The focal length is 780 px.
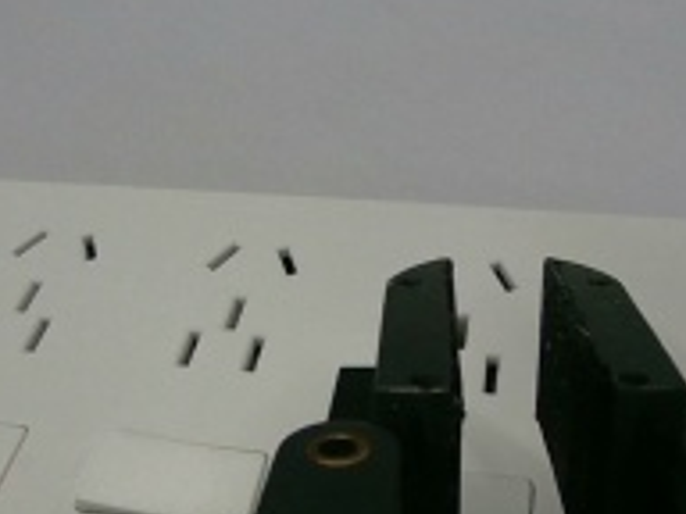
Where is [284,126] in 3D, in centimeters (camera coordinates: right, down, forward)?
(-1.6, -3.8, 22.9)

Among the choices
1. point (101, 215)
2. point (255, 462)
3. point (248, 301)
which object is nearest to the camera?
point (255, 462)

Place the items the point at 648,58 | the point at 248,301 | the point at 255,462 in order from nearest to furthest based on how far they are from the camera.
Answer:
the point at 255,462 → the point at 248,301 → the point at 648,58

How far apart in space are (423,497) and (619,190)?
0.467 ft

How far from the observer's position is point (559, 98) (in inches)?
8.75

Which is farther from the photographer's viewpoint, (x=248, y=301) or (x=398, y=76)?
(x=398, y=76)

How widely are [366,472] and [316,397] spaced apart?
0.071 metres

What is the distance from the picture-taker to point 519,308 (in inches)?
5.64

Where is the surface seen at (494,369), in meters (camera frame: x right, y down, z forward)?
(0.027, 0.020, 0.137)

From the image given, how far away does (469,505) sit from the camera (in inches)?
4.67

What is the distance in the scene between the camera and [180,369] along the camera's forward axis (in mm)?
145

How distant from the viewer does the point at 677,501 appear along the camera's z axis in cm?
6.9

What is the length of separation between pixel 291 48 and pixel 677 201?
0.437 feet

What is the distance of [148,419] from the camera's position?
139 mm

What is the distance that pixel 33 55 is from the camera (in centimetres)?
27.2

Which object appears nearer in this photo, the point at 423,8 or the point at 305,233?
the point at 305,233

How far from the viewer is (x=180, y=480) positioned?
0.129 metres

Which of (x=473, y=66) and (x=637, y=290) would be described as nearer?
(x=637, y=290)

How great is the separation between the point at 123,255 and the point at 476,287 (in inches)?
2.90

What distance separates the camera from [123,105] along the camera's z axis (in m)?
0.246

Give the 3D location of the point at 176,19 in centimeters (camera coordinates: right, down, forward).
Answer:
(-5.6, -8.2, 27.7)

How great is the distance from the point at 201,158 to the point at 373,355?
0.104m
